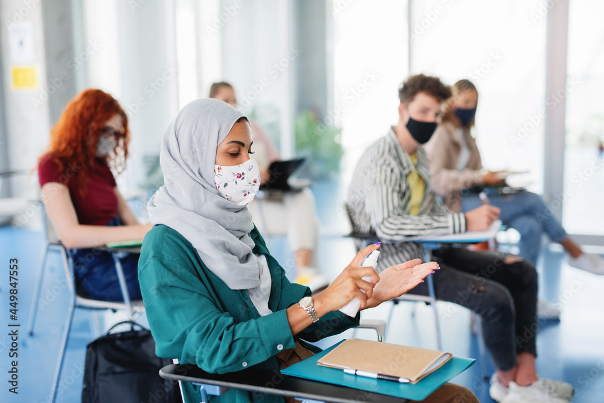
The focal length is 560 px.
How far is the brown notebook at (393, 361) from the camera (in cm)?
120.4
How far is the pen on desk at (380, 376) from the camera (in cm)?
112.9
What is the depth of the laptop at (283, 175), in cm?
374.4
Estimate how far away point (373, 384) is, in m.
1.133
